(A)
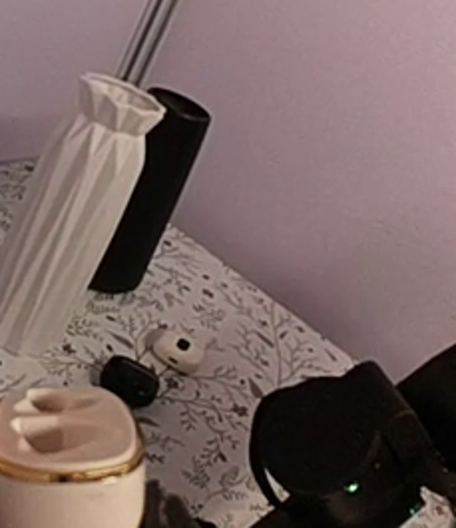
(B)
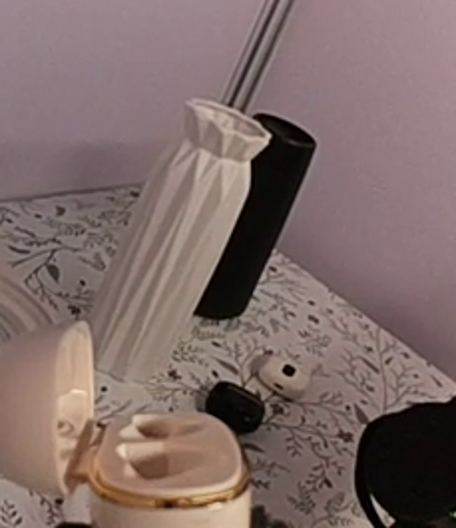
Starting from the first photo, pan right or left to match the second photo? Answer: left
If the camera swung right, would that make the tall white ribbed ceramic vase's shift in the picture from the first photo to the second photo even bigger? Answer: no
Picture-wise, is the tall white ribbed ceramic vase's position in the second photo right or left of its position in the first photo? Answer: right
